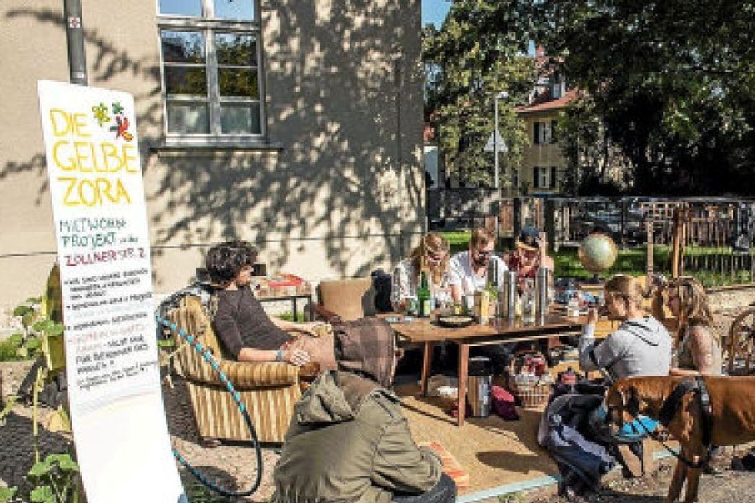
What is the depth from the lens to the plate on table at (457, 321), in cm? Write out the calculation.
Edges: (436, 322), (474, 320)
True size across the view ≈ 30.5 cm
Size in the image = √((474 - 436)² + (322 - 320)²) = 38 px
Focal length ≈ 720 px
Distance = focal length · true size / size in the image = 720 · 30.5 / 38 = 577.9 cm
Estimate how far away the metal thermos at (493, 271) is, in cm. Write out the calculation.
Edges: (496, 255), (490, 288)
True size across the view ≈ 32.4 cm
Size in the image = √((496 - 490)² + (288 - 255)²) = 34 px
Distance = focal length · true size / size in the image = 720 · 32.4 / 34 = 686.1 cm
